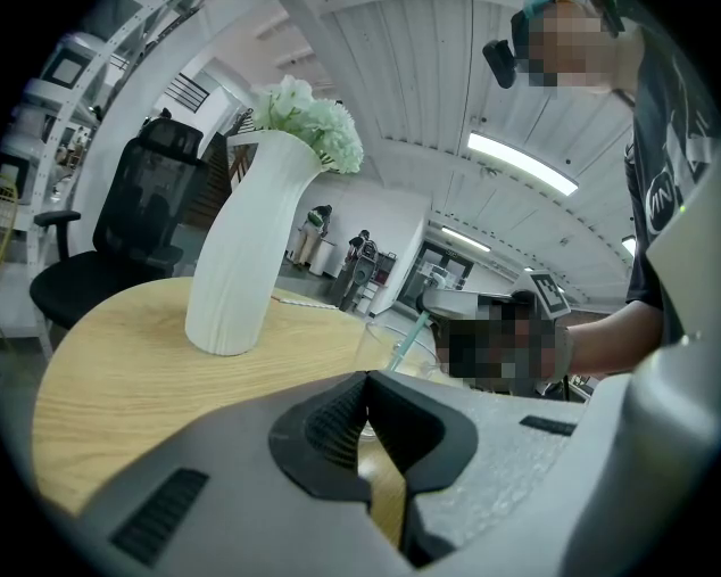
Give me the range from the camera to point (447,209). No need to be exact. 11 feet
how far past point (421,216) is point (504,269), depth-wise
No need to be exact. 3 feet
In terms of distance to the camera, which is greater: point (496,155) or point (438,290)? Point (496,155)
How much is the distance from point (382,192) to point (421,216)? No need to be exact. 3 feet
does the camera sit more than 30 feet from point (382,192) Nope
